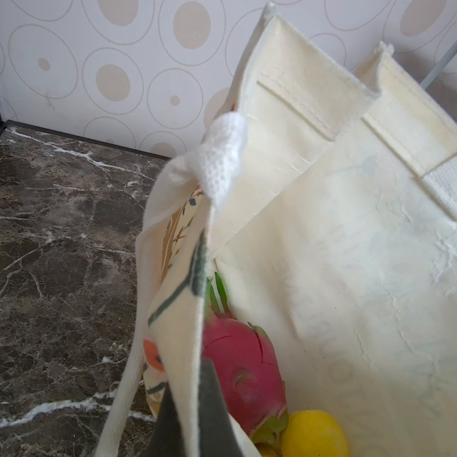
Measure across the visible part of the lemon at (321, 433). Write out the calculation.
Actual size ≈ 5.7 cm
Opposite edges: (281, 433), (343, 433)
Size in pixels = 343 − 281 = 62 px
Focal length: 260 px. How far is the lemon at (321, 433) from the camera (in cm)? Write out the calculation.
Distance from the camera = focal length × actual size / size in pixels = 260 × 5.7 / 62 = 23.9 cm
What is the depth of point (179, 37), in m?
0.405
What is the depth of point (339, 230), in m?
0.228
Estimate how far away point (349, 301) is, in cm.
24.7
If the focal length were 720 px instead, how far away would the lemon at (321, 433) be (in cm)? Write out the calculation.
Distance from the camera = focal length × actual size / size in pixels = 720 × 5.7 / 62 = 66.2 cm
